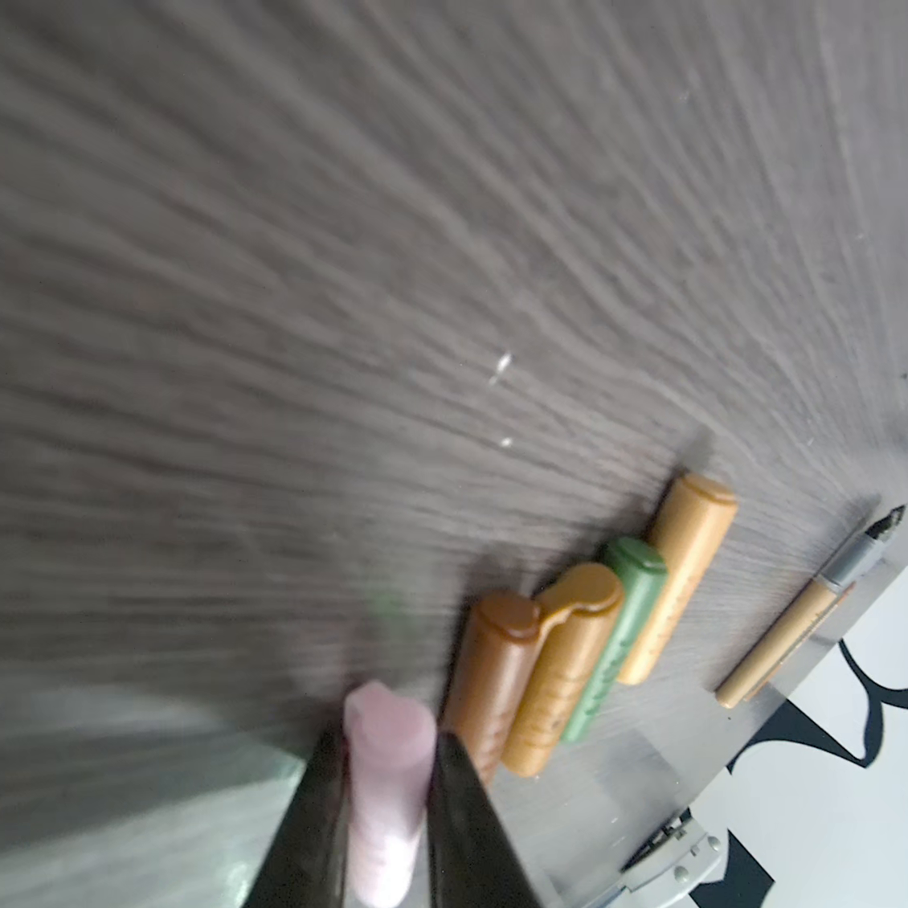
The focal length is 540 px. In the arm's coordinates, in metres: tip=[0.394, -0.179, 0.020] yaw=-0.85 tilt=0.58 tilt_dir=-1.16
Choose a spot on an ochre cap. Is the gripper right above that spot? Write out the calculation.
Ochre cap: at (562, 660)
Where the gripper would land: (380, 772)
Error right in the image ≈ 0.042 m
Error up in the image ≈ 0.002 m
Image right, in the arm's axes = (cos(yaw), sin(yaw)) = (cos(-0.85), sin(-0.85)) = (0.660, -0.751)
Image up, in the arm's axes = (-sin(yaw), cos(yaw)) = (0.751, 0.660)
Move = error right × image right + error up × image up = 0.042 × (0.660, -0.751) + 0.002 × (0.751, 0.660) = (0.029, -0.030) m
New position = tip + move = (0.394, -0.179) + (0.029, -0.030) = (0.423, -0.209) m
Distance to move = √(0.029² + (-0.030)²) = 0.042 m
Lined up (within 0.02 m)? 0.042 ≥ 0.02, so no
